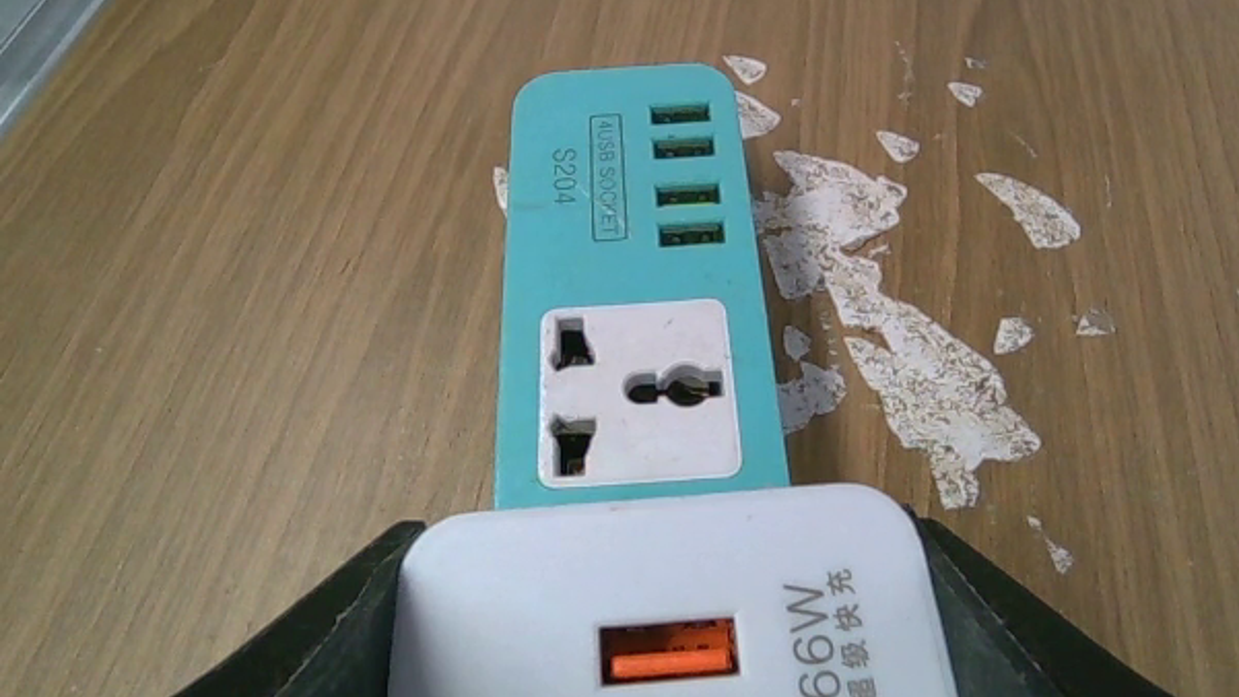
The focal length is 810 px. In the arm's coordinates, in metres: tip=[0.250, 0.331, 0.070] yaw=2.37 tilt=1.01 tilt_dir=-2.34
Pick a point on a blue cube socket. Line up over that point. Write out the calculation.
Blue cube socket: at (640, 392)
Going straight down, the gripper lands at: (667, 569)
Gap right in the image: about -0.004 m
Gap up in the image: about 0.038 m
Image right, in the arm's axes = (cos(yaw), sin(yaw)) = (cos(2.37), sin(2.37)) = (-0.717, 0.697)
Image up, in the arm's axes = (-sin(yaw), cos(yaw)) = (-0.697, -0.717)
Move = gap right * image right + gap up * image up = -0.004 * (-0.717, 0.697) + 0.038 * (-0.697, -0.717) = (-0.024, -0.030) m
Goal = tip + move = (0.250, 0.331) + (-0.024, -0.030) = (0.226, 0.301) m
Length of the move = sqrt((-0.024)^2 + (-0.030)^2) = 0.038 m
Lined up to begin with (within 0.02 m)? 0.038 >= 0.02, so no
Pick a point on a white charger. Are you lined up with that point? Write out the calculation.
White charger: at (730, 638)
Going straight down, the gripper lands at: (667, 569)
Gap right in the image: about 0.006 m
Gap up in the image: about -0.011 m
Image right, in the arm's axes = (cos(yaw), sin(yaw)) = (cos(2.37), sin(2.37)) = (-0.717, 0.697)
Image up, in the arm's axes = (-sin(yaw), cos(yaw)) = (-0.697, -0.717)
Move = gap right * image right + gap up * image up = 0.006 * (-0.717, 0.697) + (-0.011) * (-0.697, -0.717) = (0.003, 0.012) m
Goal = tip + move = (0.250, 0.331) + (0.003, 0.012) = (0.253, 0.343) m
Length of the move = sqrt(0.003^2 + 0.012^2) = 0.012 m
Lined up (within 0.02 m)? 0.012 < 0.02, so yes
